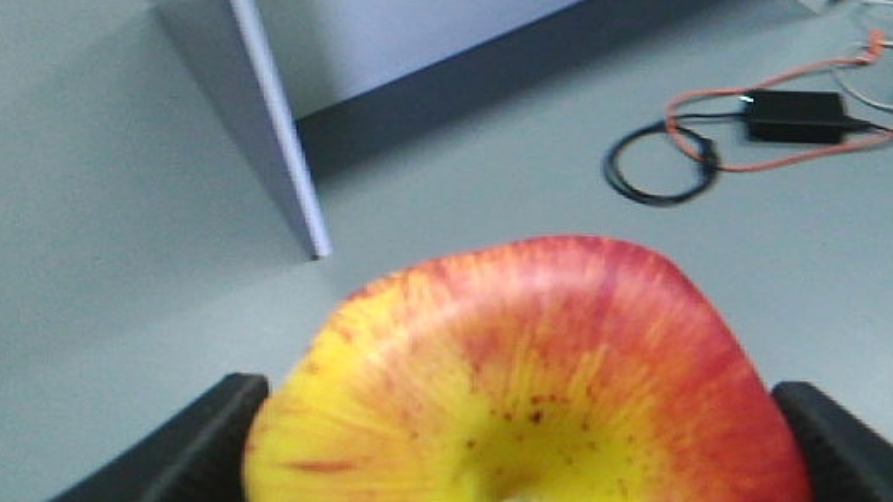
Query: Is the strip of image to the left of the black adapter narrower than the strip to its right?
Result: no
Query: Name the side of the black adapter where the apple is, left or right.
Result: left
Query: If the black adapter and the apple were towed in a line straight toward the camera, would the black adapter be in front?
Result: no
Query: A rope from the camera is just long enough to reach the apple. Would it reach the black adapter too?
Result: no
